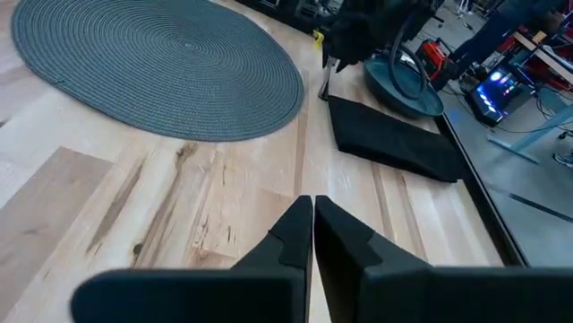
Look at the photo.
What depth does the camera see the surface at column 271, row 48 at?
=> 529 mm.
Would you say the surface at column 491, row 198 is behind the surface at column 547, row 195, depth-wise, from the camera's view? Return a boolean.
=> False
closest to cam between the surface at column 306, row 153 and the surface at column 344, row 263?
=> The surface at column 344, row 263.
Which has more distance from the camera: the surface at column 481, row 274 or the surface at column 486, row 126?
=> The surface at column 486, row 126.
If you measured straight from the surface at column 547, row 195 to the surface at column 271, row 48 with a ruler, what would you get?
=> 3268 mm.
